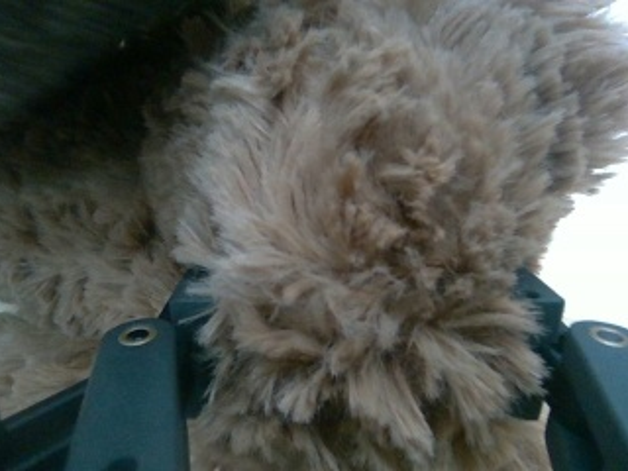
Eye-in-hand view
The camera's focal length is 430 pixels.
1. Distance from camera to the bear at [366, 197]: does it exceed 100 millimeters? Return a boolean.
False
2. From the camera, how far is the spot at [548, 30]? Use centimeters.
Approximately 8.3 centimeters
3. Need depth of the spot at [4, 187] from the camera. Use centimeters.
Approximately 12.9 centimeters
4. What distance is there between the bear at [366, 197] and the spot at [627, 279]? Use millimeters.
Approximately 133 millimeters
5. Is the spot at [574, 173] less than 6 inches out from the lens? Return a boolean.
True
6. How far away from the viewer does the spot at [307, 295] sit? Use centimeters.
Approximately 7.2 centimeters
